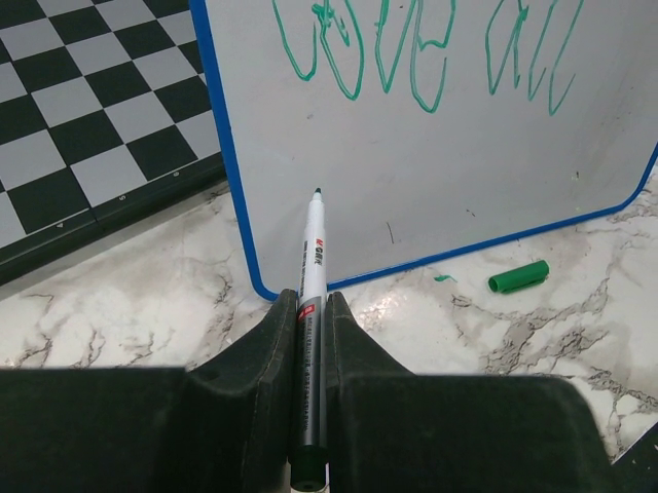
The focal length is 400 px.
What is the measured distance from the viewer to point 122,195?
24.8 cm

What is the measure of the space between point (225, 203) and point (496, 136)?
7.06 inches

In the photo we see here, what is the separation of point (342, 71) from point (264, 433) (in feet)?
0.562

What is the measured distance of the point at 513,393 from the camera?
3.3 centimetres

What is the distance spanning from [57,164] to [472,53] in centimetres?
25.5

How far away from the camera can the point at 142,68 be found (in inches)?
11.62

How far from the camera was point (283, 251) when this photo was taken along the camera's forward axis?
0.232m

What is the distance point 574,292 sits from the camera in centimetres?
27.8

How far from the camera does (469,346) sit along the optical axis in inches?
9.94

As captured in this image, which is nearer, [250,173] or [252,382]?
[252,382]

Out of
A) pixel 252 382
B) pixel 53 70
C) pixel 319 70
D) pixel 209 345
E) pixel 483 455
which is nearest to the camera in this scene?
pixel 483 455

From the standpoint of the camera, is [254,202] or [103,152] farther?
[103,152]

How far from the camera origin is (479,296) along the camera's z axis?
268 mm

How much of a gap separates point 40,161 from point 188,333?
14.5 cm

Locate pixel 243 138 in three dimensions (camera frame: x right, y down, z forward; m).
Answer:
(-0.042, -0.054, 0.193)

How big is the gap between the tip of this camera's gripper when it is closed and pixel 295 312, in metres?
0.024

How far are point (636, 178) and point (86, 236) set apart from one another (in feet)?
1.265

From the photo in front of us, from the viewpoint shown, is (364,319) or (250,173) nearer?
(250,173)

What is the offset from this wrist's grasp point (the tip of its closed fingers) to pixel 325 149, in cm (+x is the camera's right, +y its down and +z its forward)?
(0.3, -7.2, 6.1)

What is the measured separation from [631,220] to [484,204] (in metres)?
0.142

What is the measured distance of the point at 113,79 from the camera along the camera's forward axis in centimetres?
28.7

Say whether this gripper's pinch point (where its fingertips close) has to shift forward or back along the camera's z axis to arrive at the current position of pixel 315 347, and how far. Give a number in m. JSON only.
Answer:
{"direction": "back", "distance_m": 0.030}

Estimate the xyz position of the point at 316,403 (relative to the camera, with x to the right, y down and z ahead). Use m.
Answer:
(-0.004, 0.039, 0.102)

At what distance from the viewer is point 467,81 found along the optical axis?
0.215 metres

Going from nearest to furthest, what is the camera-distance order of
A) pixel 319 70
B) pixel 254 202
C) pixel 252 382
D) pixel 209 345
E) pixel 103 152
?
pixel 252 382, pixel 319 70, pixel 254 202, pixel 209 345, pixel 103 152

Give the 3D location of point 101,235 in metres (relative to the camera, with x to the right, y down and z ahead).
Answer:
(-0.145, -0.010, 0.251)

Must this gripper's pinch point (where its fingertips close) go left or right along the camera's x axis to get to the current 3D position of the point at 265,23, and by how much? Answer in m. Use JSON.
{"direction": "left", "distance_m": 0.022}
